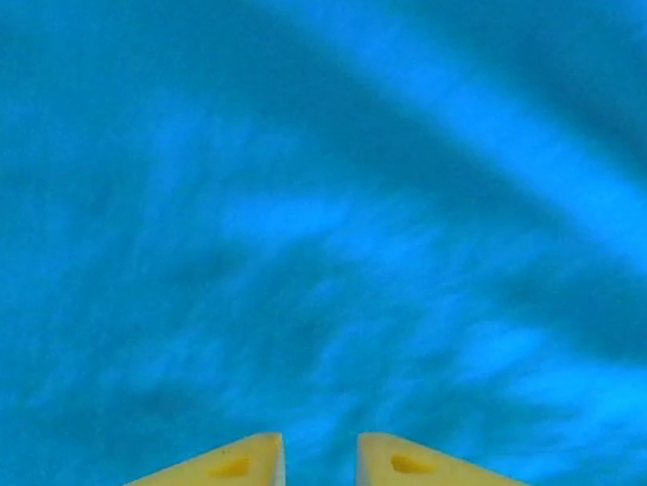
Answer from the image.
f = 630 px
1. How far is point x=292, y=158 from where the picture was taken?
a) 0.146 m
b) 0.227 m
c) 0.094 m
a
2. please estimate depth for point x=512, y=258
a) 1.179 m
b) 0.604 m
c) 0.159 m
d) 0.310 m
c
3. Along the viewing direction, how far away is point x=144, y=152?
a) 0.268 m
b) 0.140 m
b
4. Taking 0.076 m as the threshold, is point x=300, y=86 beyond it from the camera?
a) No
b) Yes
b
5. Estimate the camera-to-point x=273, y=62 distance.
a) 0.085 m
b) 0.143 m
b
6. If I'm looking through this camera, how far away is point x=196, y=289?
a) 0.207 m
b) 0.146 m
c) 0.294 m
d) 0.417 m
b
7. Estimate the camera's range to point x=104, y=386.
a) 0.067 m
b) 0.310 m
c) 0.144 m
c
